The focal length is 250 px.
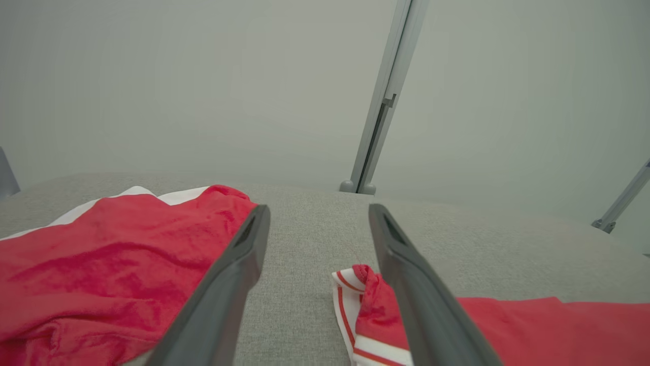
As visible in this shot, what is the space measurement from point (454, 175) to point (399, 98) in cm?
30.6

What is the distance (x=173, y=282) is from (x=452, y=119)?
737 millimetres

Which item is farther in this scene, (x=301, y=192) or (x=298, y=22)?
(x=298, y=22)

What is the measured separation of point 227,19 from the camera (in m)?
0.52

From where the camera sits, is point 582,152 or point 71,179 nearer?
point 71,179

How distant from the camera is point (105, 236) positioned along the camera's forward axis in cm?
18.4

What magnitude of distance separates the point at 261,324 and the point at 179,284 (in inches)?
2.67

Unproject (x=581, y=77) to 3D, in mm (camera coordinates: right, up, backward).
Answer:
(713, 331, -651)

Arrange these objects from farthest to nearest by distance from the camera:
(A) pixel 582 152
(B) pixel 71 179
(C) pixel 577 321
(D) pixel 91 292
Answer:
(A) pixel 582 152
(B) pixel 71 179
(C) pixel 577 321
(D) pixel 91 292

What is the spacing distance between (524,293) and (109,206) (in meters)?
0.43

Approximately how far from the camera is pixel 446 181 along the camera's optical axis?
2.557ft

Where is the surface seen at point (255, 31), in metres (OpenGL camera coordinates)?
(-0.154, 0.359, -0.535)

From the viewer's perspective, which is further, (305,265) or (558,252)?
(558,252)

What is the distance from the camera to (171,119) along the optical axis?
60.4 centimetres

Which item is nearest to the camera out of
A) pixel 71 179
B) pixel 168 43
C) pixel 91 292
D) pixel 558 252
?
pixel 91 292

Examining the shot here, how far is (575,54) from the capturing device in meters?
0.62

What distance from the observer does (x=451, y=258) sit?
0.980 feet

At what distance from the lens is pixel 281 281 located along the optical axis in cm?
22.2

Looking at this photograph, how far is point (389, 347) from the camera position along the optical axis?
170 mm

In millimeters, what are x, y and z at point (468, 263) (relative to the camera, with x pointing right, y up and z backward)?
(175, -82, -300)

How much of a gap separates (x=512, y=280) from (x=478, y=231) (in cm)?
10.7

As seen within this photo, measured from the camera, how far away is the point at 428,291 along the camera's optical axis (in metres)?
0.07

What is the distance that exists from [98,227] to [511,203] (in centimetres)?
104.9
